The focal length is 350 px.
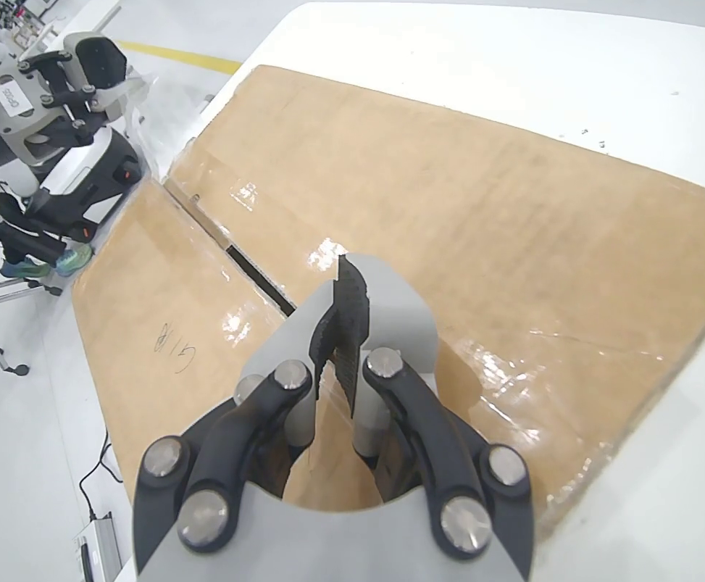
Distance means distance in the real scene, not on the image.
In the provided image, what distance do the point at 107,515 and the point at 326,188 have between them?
1.529m

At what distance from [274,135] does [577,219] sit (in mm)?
173

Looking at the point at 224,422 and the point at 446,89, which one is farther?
the point at 446,89

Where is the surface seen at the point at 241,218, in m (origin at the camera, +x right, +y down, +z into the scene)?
(-0.065, -0.041, 0.196)

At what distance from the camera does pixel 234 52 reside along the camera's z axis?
207.4 centimetres

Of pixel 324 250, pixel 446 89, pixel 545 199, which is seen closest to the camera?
pixel 545 199

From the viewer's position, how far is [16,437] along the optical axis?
5.097ft

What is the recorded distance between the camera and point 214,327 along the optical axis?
0.562 feet

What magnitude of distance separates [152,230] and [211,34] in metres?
2.912

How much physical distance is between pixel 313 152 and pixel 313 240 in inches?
2.23

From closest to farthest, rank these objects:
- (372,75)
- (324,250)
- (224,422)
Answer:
(224,422) < (324,250) < (372,75)

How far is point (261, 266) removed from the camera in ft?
0.578

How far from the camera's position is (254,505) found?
0.198ft

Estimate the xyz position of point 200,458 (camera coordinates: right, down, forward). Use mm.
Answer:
(-30, 33, 66)

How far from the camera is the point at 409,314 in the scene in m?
0.098

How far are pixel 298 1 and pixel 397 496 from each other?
265.4cm

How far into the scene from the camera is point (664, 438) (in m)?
0.203

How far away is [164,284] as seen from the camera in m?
0.200

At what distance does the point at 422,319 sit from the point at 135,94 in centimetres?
34.5

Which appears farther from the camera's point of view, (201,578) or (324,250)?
(324,250)

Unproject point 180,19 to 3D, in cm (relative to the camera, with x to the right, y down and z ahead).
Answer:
(-150.2, -235.4, 279.3)

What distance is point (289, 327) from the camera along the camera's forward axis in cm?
10.4

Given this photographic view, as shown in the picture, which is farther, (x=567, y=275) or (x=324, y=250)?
(x=324, y=250)
